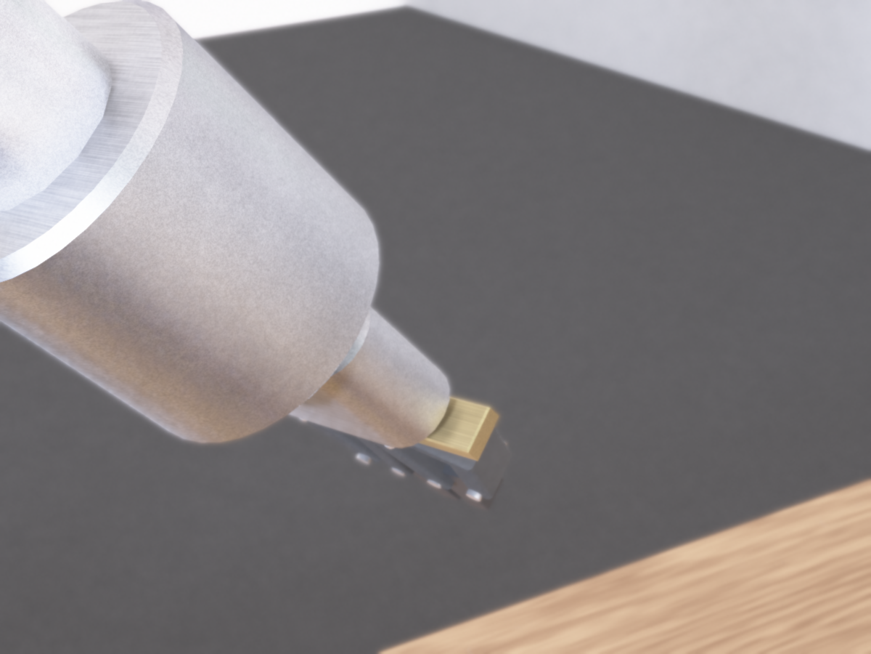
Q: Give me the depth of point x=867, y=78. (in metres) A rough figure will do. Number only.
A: 3.5
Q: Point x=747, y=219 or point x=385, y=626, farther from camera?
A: point x=747, y=219
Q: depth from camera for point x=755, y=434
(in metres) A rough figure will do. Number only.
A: 2.4
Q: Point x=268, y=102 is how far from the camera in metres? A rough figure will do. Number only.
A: 4.0
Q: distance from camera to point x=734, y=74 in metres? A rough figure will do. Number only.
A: 3.8
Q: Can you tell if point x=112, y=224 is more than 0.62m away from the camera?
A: No
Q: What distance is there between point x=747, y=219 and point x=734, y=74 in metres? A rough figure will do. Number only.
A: 0.8
